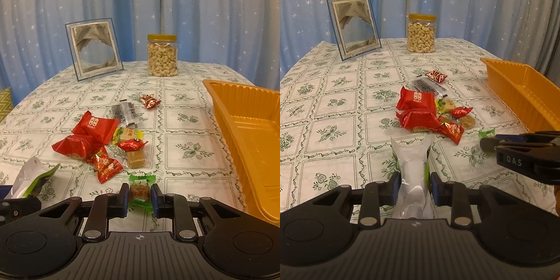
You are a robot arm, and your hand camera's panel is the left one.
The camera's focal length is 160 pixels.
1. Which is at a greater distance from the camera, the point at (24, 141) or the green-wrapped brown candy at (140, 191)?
the point at (24, 141)
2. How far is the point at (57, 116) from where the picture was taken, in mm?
330 millimeters
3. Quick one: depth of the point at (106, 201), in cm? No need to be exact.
8 centimeters
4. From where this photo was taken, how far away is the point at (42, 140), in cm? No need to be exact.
26 centimeters
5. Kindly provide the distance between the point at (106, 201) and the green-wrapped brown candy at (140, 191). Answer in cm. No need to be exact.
6 centimeters
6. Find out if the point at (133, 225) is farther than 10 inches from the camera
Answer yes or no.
no
